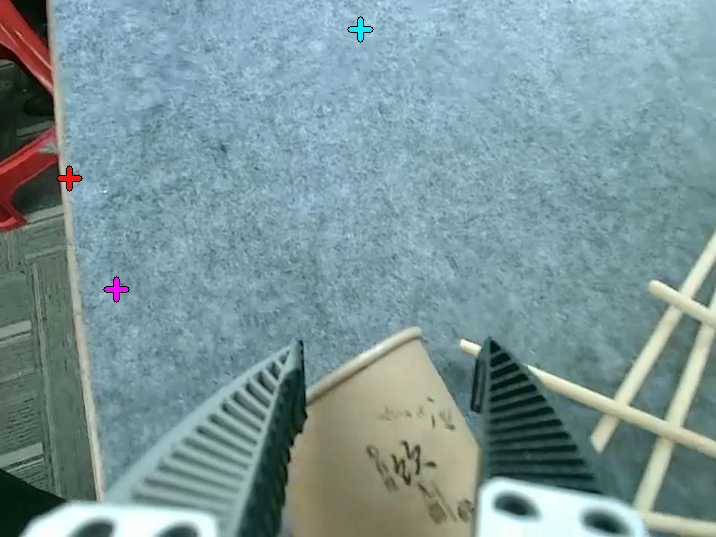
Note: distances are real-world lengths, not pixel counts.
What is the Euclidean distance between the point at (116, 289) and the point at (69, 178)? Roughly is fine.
About 5 centimeters, straight-line.
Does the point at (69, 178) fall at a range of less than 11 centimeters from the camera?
No
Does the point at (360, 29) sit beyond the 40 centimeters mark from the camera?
No
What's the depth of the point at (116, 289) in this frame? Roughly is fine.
18 centimeters, roughly.
